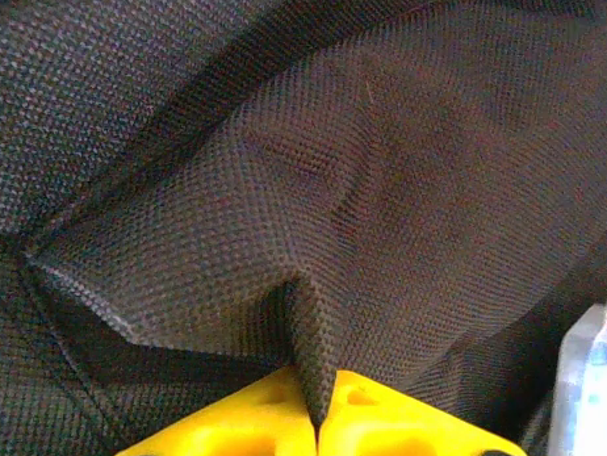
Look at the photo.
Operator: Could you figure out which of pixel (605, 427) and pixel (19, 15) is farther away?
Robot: Pixel (605, 427)
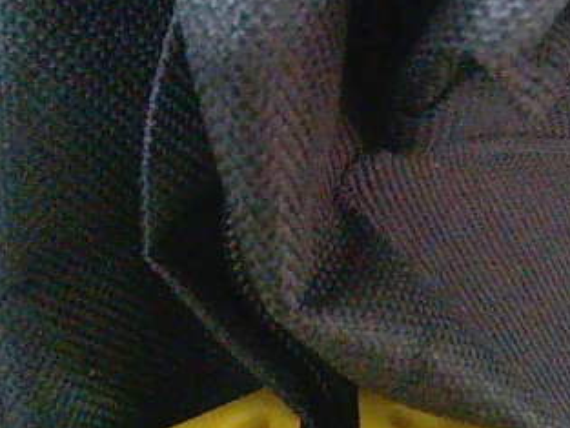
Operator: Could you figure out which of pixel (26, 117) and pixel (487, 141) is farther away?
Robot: Pixel (487, 141)
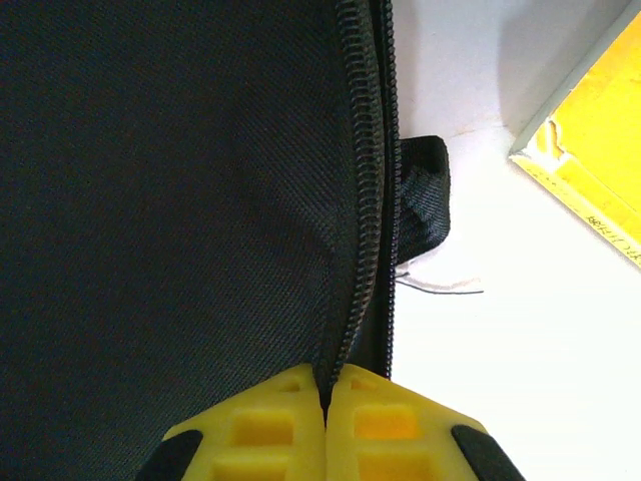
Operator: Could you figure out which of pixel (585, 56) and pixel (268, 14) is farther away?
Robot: Pixel (585, 56)
